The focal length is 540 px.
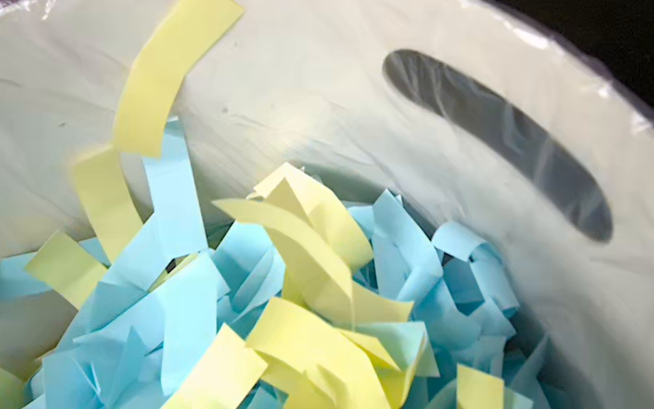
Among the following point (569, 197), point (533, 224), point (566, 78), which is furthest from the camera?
point (533, 224)

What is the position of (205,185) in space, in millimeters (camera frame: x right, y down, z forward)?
(-56, -9, 254)

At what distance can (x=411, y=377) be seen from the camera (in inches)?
6.77

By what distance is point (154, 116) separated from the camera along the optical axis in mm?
222

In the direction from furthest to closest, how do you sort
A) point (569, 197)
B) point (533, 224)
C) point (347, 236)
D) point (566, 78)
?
1. point (347, 236)
2. point (533, 224)
3. point (569, 197)
4. point (566, 78)

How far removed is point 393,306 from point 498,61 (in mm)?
86

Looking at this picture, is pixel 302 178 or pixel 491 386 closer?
pixel 491 386

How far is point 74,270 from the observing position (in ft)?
0.79

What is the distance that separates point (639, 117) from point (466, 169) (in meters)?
0.08

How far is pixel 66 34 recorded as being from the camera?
7.09 inches

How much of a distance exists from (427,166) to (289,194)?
2.40 inches

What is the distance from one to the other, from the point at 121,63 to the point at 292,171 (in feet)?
0.26

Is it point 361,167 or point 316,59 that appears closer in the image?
point 316,59

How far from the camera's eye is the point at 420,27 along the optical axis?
0.16 metres

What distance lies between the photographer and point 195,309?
0.22m

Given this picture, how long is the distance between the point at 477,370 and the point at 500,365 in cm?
1.0

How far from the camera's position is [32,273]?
0.23 m

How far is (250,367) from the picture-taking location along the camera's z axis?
178 mm

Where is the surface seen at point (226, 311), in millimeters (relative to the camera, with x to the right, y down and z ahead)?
(-39, 38, 221)

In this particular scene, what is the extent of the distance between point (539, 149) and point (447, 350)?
7.4cm

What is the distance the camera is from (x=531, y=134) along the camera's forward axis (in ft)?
0.52

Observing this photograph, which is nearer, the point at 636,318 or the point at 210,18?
the point at 636,318

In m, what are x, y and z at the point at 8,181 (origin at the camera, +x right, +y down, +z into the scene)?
(-0.120, -0.009, 0.210)
